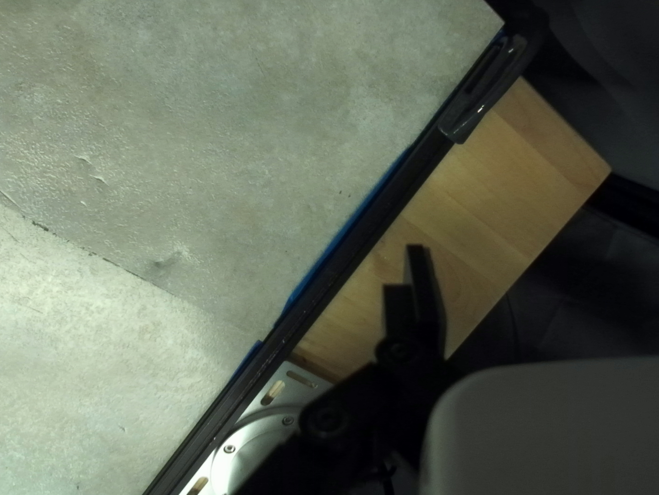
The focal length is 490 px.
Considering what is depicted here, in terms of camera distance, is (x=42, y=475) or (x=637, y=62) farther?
(x=42, y=475)

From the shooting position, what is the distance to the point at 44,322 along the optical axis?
376 millimetres

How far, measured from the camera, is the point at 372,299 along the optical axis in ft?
1.344

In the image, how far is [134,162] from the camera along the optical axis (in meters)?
0.342

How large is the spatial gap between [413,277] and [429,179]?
26.4 centimetres

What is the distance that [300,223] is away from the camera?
0.373 metres

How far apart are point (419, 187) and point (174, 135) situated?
0.574 ft

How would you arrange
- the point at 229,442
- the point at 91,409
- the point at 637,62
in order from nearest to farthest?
the point at 637,62 → the point at 91,409 → the point at 229,442

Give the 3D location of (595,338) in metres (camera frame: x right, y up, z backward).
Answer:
(0.768, -0.264, -1.355)

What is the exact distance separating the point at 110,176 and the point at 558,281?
49.16 inches

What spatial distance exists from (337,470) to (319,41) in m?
0.296

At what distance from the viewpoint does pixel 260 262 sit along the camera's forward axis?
0.380m

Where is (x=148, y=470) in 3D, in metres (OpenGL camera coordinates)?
(-0.157, -0.195, -0.439)

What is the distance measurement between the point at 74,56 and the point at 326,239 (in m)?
0.203

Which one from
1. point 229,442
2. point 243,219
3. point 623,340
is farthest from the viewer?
point 623,340

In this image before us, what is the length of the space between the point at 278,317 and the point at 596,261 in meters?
1.173

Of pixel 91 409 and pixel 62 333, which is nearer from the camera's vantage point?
pixel 62 333

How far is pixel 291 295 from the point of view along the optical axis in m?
0.393

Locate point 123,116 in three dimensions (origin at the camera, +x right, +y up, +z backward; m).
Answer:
(-0.134, 0.086, -0.330)

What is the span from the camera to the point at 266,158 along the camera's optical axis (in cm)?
35.2

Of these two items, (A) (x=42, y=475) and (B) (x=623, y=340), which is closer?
(A) (x=42, y=475)

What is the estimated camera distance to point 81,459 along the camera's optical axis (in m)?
0.425

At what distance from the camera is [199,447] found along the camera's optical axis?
0.418 m
